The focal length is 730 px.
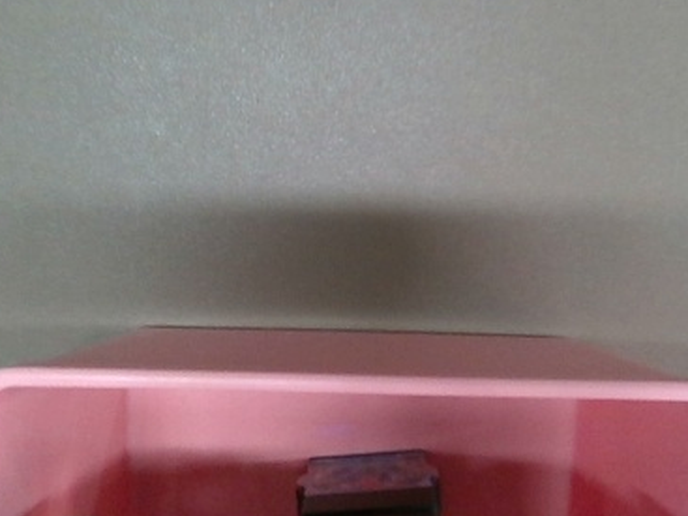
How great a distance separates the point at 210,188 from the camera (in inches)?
7.86

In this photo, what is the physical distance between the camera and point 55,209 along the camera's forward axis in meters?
0.200

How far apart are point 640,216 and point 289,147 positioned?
100 millimetres

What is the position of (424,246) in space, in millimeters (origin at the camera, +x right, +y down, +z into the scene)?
(23, -3, 202)

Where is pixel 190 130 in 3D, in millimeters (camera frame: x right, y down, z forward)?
(-41, -34, 198)

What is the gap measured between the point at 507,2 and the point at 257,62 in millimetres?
69

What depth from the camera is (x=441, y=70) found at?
197 mm

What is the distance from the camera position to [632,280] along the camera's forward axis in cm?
20.4

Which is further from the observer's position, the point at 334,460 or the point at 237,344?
the point at 334,460

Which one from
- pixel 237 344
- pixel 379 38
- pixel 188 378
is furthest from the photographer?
pixel 379 38

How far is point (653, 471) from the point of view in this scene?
164 mm

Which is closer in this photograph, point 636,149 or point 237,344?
point 237,344

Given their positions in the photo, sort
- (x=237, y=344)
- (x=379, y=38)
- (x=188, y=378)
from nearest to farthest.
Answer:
1. (x=188, y=378)
2. (x=237, y=344)
3. (x=379, y=38)

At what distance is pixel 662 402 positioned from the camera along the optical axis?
0.161 metres

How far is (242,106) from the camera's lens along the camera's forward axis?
0.197m

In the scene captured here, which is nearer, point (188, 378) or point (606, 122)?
point (188, 378)

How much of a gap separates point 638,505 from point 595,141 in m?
0.096

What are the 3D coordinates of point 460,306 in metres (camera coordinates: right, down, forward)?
(0.033, 0.014, 0.204)

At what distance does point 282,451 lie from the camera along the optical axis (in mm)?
207

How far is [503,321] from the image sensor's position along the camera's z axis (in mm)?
205

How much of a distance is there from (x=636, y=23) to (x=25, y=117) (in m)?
0.167

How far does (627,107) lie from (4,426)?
0.561ft
